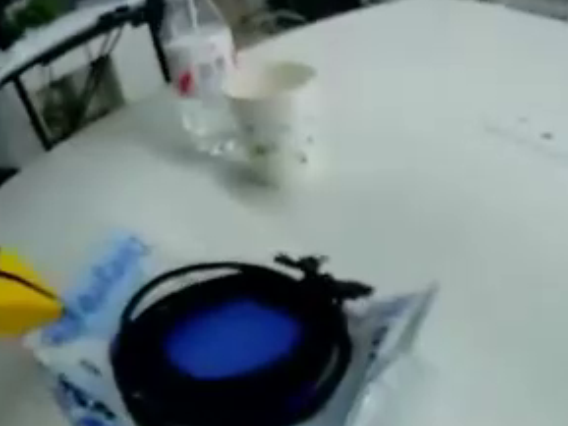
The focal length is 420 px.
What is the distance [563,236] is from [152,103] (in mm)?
523

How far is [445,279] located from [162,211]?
0.226 metres

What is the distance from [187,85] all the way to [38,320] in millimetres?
230

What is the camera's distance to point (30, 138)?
146.3 centimetres

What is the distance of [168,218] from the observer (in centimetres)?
32.4

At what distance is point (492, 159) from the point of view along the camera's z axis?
1.013 feet

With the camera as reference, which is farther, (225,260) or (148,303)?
(225,260)

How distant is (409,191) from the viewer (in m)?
0.294

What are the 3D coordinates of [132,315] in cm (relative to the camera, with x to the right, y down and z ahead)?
(-8.5, 5.4, 21.7)

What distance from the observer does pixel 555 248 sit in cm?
22.5

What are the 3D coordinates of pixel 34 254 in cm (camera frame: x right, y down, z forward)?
(-23.1, 3.0, 33.2)

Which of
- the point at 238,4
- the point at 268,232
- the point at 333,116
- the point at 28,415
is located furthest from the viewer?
the point at 238,4

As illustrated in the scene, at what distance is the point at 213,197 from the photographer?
0.334 m

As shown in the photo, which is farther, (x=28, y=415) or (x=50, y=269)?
(x=50, y=269)

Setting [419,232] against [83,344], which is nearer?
[83,344]

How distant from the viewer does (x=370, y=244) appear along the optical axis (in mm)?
259

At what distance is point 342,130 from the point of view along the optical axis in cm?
38.2

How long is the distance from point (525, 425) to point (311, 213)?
19.7 cm

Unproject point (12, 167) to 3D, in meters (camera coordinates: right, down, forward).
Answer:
(-1.129, -0.218, 1.459)

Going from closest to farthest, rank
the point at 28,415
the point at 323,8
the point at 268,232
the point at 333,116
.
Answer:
the point at 28,415 < the point at 268,232 < the point at 333,116 < the point at 323,8

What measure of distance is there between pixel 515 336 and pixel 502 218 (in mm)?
96

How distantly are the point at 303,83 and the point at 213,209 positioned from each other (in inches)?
4.64

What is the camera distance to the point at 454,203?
276mm
